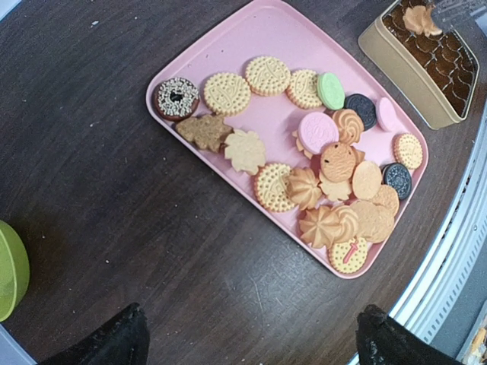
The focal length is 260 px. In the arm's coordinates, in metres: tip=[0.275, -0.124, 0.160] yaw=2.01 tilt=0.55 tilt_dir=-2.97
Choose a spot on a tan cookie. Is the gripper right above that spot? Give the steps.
Tan cookie: at (227, 90)
Spot straight below the gripper: (227, 260)
Error right in the image ≈ -0.005 m
Error up in the image ≈ 0.167 m
Image right, in the arm's axes = (cos(yaw), sin(yaw)) = (cos(2.01), sin(2.01)) = (-0.425, 0.905)
Image up, in the arm's axes = (-sin(yaw), cos(yaw)) = (-0.905, -0.425)
Move = error right * image right + error up * image up = -0.005 * (-0.425, 0.905) + 0.167 * (-0.905, -0.425) = (-0.149, -0.075) m
New position = tip + move = (0.275, -0.124) + (-0.149, -0.075) = (0.126, -0.199) m
Length of the move = sqrt((-0.149)^2 + (-0.075)^2) = 0.167 m
Lined up (within 0.02 m)? 0.167 >= 0.02, so no
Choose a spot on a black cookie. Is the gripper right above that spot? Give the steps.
Black cookie: at (359, 103)
Spot straight below the gripper: (227, 260)
Error right in the image ≈ 0.147 m
Error up in the image ≈ 0.173 m
Image right, in the arm's axes = (cos(yaw), sin(yaw)) = (cos(2.01), sin(2.01)) = (-0.425, 0.905)
Image up, in the arm's axes = (-sin(yaw), cos(yaw)) = (-0.905, -0.425)
Move = error right * image right + error up * image up = 0.147 * (-0.425, 0.905) + 0.173 * (-0.905, -0.425) = (-0.219, 0.060) m
New position = tip + move = (0.275, -0.124) + (-0.219, 0.060) = (0.056, -0.064) m
Length of the move = sqrt((-0.219)^2 + 0.060^2) = 0.227 m
Lined up (within 0.02 m)? 0.227 >= 0.02, so no
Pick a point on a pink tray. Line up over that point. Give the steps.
Pink tray: at (266, 28)
Spot straight below the gripper: (227, 260)
Error right in the image ≈ 0.039 m
Error up in the image ≈ 0.264 m
Image right, in the arm's axes = (cos(yaw), sin(yaw)) = (cos(2.01), sin(2.01)) = (-0.425, 0.905)
Image up, in the arm's axes = (-sin(yaw), cos(yaw)) = (-0.905, -0.425)
Move = error right * image right + error up * image up = 0.039 * (-0.425, 0.905) + 0.264 * (-0.905, -0.425) = (-0.255, -0.077) m
New position = tip + move = (0.275, -0.124) + (-0.255, -0.077) = (0.020, -0.201) m
Length of the move = sqrt((-0.255)^2 + (-0.077)^2) = 0.266 m
Lined up already (within 0.02 m)? 0.266 >= 0.02, so no
